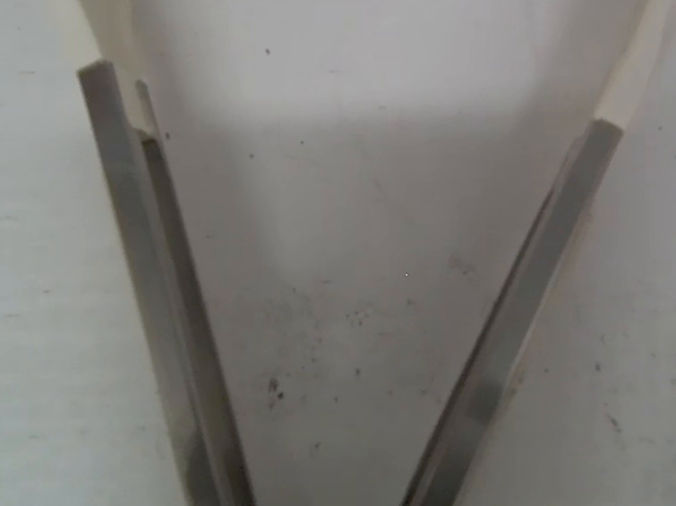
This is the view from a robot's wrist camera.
Q: I'd like the distance from the camera to the spot at (298, 32).
A: 14.1 cm
Q: What's the distance from my viewpoint to the spot at (499, 30)?
A: 14.2 cm
Q: Estimate the camera's range to the spot at (103, 117).
A: 12.8 cm
Q: What's the depth of the spot at (269, 276) in this frame?
A: 13.9 cm
Q: Compute the depth of the spot at (163, 85) in camera coordinates.
A: 14.0 cm
Q: Along the viewing direction, how far away is the spot at (641, 343)?
A: 13.9 cm
